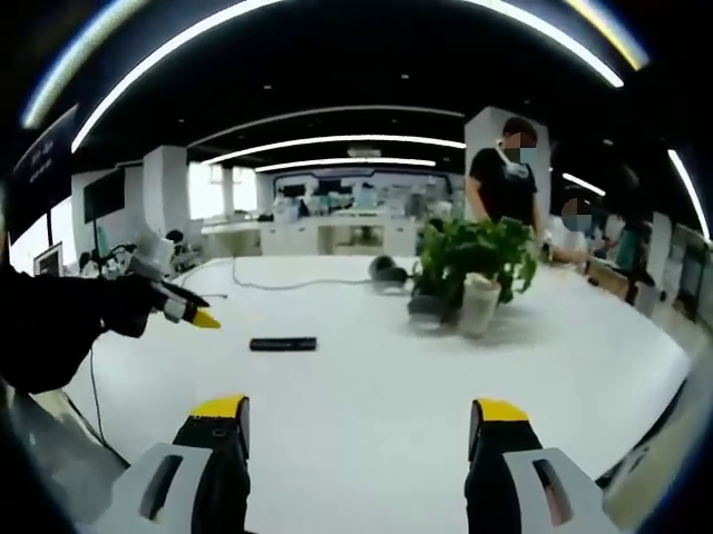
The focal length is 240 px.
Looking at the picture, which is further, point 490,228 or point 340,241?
point 340,241

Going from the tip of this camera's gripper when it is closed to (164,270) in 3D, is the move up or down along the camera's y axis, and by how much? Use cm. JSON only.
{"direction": "up", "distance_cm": 8.1}

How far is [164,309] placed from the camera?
258mm

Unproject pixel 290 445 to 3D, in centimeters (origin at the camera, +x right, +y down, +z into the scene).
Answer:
(-9.0, 21.2, 25.7)

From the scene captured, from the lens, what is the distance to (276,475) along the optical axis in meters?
0.210

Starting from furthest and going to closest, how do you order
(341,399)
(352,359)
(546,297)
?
(546,297)
(352,359)
(341,399)

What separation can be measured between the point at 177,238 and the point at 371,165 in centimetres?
408.6

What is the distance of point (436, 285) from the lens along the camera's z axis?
0.561 m

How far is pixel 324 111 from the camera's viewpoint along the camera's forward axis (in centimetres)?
297.8

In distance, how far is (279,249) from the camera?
279.9 centimetres

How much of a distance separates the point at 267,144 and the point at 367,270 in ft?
15.129

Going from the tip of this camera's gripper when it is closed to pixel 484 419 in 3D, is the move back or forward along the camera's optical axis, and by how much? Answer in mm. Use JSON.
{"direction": "back", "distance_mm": 47}

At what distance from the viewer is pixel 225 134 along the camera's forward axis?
312.7 centimetres

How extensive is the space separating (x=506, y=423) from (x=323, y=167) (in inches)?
216.74

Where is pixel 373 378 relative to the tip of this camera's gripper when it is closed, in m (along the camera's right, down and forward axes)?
(0.017, 0.102, 0.261)

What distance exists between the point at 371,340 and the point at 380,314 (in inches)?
4.89

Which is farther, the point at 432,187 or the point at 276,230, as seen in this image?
the point at 432,187

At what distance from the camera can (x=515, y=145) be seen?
3.218 ft

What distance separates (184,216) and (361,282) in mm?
4205

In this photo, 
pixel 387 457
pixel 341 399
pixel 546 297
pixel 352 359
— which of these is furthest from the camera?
pixel 546 297

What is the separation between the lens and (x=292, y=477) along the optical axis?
0.688 feet

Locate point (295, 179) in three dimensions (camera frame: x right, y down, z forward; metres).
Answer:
(-1.407, -2.490, 4.859)

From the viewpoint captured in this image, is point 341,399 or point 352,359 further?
point 352,359

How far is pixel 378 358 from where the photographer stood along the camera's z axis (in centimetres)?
44.3

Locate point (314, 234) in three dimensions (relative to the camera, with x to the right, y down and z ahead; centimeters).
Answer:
(-50.6, -64.4, 272.1)

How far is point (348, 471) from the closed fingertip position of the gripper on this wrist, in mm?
197

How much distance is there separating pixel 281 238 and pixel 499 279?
265.7cm
